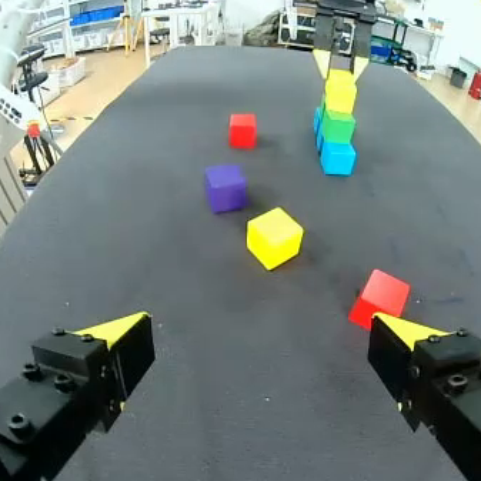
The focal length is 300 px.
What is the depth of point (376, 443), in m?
0.14
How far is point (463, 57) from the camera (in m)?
3.75
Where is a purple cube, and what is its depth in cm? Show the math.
Location: (226, 183)
Edges: (226, 166), (226, 210)
Size in pixels = 210 - 166 = 44 px
Actual size ~ 4.0 cm
Distance = focal length * actual size / size in pixels = 300 * 4.0 / 44 = 27.3 cm
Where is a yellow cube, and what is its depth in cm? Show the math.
Location: (273, 233)
Edges: (254, 256), (292, 218)
Size in pixels = sqrt((292 - 254)**2 + (256 - 218)**2) = 54 px
Actual size ~ 4.0 cm
Distance = focal length * actual size / size in pixels = 300 * 4.0 / 54 = 22.2 cm
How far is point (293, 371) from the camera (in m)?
0.17
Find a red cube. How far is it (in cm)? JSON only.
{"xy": [384, 294], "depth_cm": 18.5}
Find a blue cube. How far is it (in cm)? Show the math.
Location: (337, 157)
Edges: (320, 158), (356, 158)
Size in pixels = 356 - 320 = 36 px
Actual size ~ 3.9 cm
Distance = focal length * actual size / size in pixels = 300 * 3.9 / 36 = 32.5 cm
